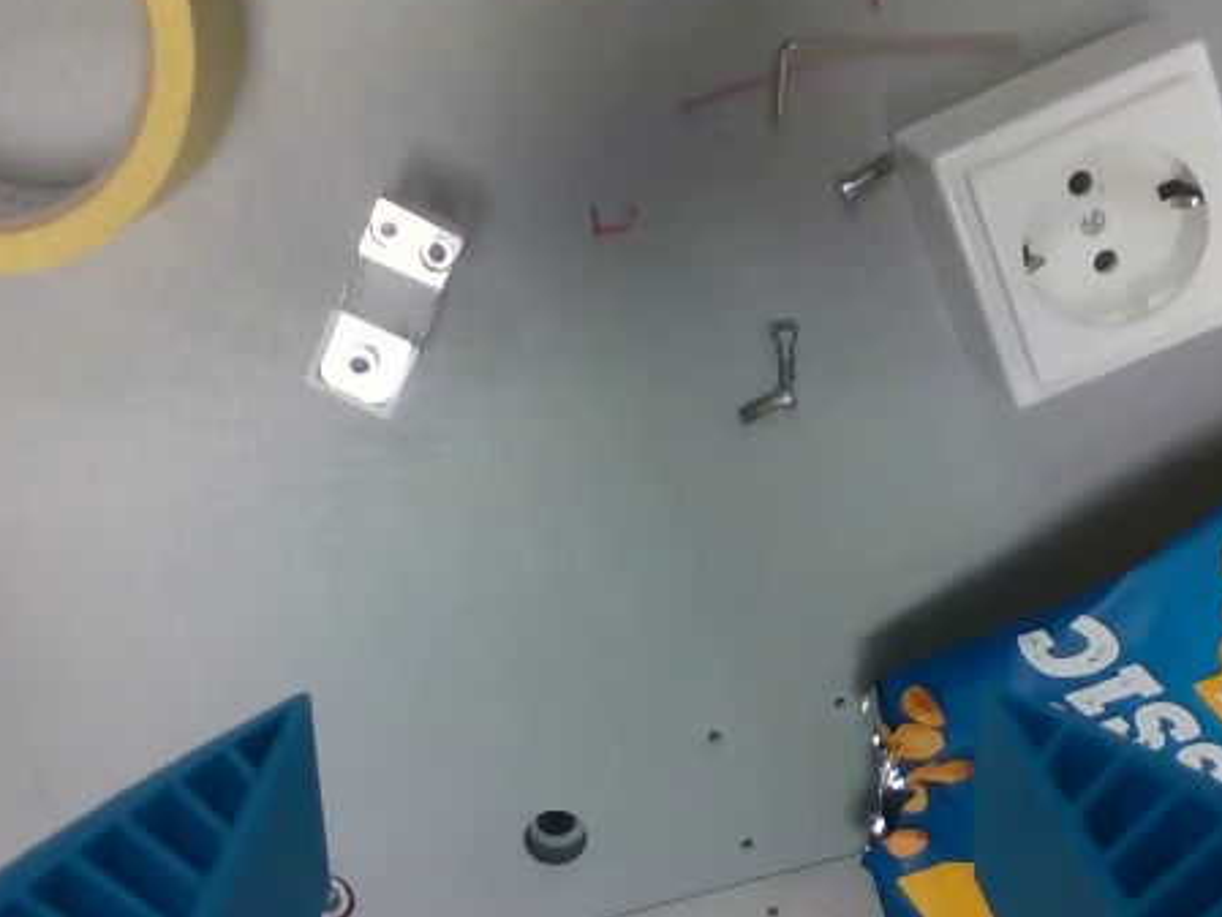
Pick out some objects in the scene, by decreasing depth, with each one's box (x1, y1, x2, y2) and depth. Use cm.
metal screw: [838, 152, 898, 207], 40.3 cm
metal bracket: [308, 199, 465, 416], 39.8 cm

